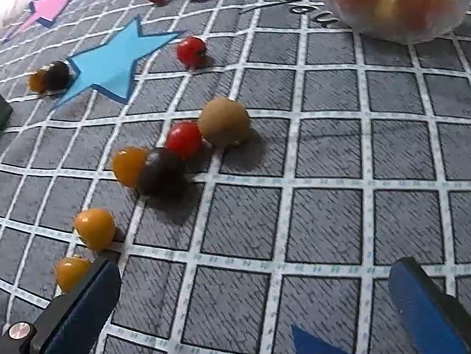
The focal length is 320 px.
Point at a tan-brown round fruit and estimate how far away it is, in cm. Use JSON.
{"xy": [225, 120], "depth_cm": 16.1}
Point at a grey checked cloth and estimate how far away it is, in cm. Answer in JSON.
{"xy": [443, 153], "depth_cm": 14.9}
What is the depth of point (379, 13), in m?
0.175
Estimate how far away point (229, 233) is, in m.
0.148
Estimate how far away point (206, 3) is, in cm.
27.3
